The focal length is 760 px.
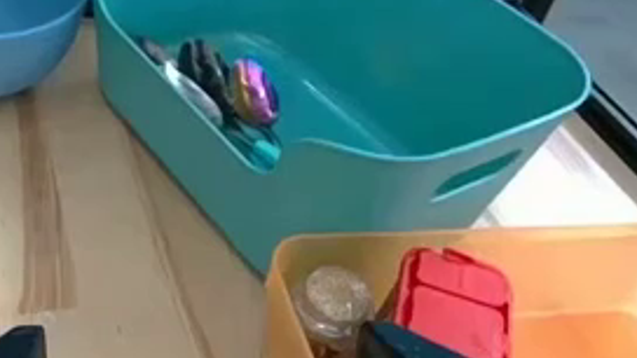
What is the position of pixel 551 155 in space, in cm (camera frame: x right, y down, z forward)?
(16.0, -1.5, 59.4)

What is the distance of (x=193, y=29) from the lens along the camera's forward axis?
1.858ft

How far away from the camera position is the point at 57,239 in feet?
1.33

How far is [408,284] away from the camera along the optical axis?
33.6 cm

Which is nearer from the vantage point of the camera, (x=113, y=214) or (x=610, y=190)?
(x=113, y=214)

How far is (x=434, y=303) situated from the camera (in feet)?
1.08

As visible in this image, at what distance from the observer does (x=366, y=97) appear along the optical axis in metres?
0.55

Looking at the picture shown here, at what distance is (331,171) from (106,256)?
0.465ft

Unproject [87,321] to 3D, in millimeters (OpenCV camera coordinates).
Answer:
(-116, 72, 371)

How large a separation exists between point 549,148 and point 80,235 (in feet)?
1.15

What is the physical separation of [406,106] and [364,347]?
43.2cm

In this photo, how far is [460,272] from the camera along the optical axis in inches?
13.74

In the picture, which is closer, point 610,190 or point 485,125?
point 485,125

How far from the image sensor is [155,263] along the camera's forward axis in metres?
0.41

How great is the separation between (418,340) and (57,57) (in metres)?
0.41

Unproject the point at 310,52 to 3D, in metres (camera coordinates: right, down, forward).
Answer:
(-0.009, -0.093, 0.582)

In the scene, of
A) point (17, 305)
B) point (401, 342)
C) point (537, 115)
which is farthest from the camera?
point (537, 115)

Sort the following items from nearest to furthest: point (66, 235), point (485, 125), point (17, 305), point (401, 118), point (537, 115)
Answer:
point (17, 305)
point (66, 235)
point (537, 115)
point (485, 125)
point (401, 118)

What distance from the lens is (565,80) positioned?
0.43 meters

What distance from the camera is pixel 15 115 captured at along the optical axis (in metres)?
0.47

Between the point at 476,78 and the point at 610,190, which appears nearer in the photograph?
the point at 476,78

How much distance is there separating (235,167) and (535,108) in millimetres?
170

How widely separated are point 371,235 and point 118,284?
5.29 inches
